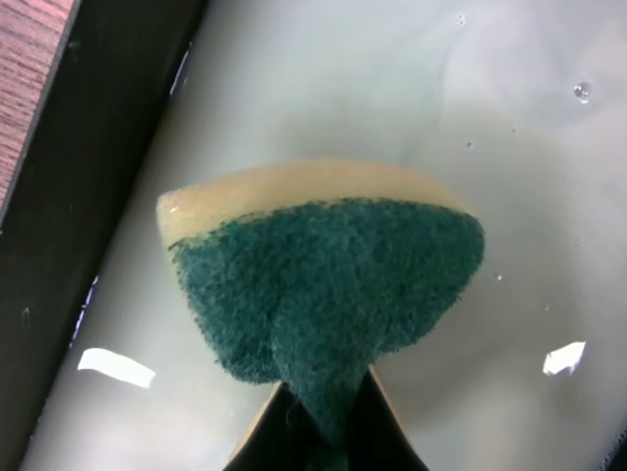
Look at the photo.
Measured from the camera, the point at (18, 298) is 3.6 inches away.
The distance from the camera to the point at (120, 148) comes out to 4.0 inches.
The segment joining the point at (18, 298) and the point at (426, 366) has a length of 4.2 inches.
